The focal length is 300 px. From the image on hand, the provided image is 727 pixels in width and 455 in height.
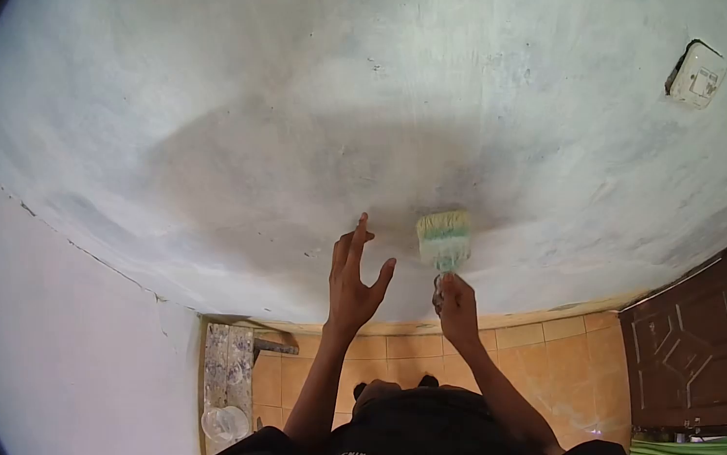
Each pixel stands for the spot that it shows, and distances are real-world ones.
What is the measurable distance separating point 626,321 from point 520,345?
736 mm

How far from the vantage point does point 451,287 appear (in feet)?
1.355

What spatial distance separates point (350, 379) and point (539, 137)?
4.897ft

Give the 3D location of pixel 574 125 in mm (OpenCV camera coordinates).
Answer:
(219, -110, 245)

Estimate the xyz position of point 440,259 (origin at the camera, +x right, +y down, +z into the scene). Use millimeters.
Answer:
(107, 45, 408)

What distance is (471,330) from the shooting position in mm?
412

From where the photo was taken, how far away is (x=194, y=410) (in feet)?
3.382

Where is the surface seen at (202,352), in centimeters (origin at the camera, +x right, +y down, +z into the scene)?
(-81.9, 60.1, 124.2)

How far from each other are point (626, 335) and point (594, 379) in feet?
1.146

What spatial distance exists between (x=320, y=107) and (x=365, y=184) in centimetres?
13.4

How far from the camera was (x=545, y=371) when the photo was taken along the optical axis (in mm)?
1285

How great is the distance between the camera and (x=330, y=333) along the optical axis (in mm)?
418

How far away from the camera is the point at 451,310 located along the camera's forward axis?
412 millimetres

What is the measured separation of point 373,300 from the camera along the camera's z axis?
1.392 ft

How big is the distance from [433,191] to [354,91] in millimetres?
183

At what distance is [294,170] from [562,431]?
176.9 cm

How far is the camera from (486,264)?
1.939ft

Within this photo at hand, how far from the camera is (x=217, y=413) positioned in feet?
3.117
